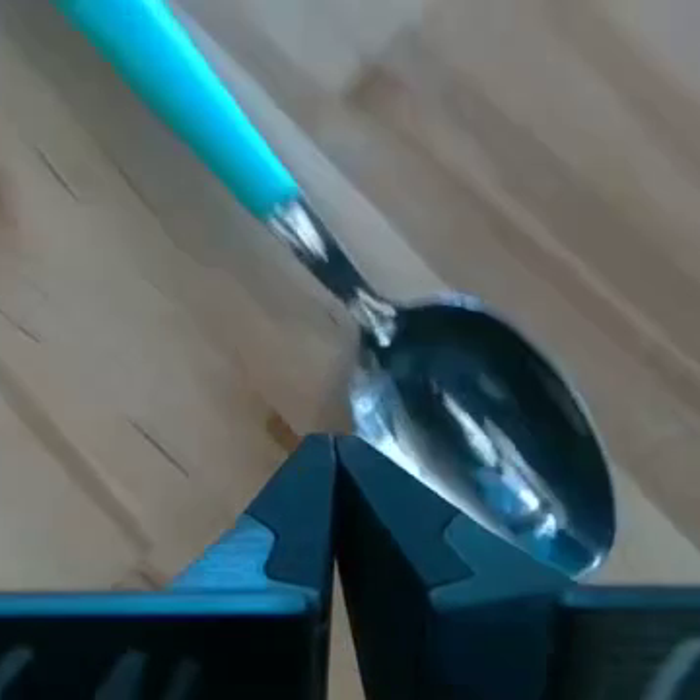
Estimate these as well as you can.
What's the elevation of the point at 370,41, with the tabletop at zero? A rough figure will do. The point at 370,41 is 0 centimetres above the tabletop.
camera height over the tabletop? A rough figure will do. The camera is 13 centimetres above the tabletop.
